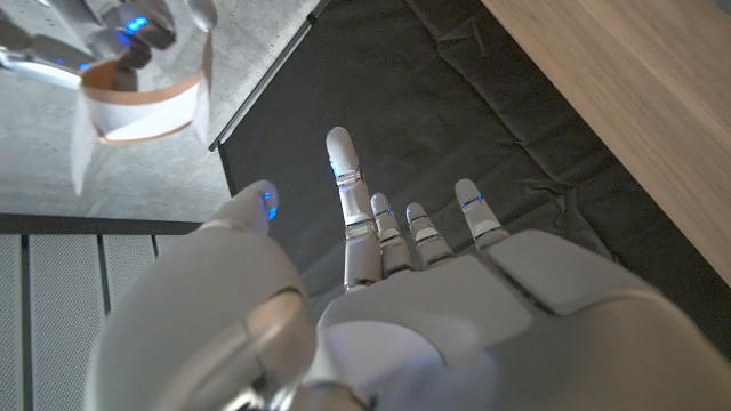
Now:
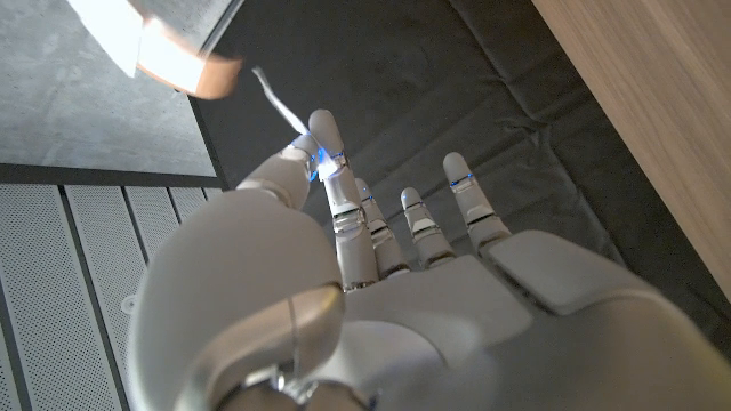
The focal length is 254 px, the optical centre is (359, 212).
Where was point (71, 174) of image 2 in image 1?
[110, 224]
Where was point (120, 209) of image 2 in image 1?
[148, 256]
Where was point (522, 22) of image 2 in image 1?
[536, 90]
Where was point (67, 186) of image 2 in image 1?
[105, 236]
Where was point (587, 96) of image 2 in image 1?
[611, 158]
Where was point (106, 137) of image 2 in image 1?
[145, 191]
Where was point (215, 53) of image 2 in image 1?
[247, 117]
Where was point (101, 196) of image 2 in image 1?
[133, 245]
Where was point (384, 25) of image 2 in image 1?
[401, 94]
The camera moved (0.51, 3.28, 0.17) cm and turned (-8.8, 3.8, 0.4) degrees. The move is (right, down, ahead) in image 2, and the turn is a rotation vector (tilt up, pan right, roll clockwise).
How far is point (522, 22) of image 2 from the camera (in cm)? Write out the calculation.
In image 1: (536, 90)
Lens distortion: small, but non-square pixels can throw off triangulation
Depth ~ 48.0 cm
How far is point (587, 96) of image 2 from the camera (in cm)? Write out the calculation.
In image 1: (611, 158)
Lens distortion: small, but non-square pixels can throw off triangulation
Depth ~ 44.2 cm
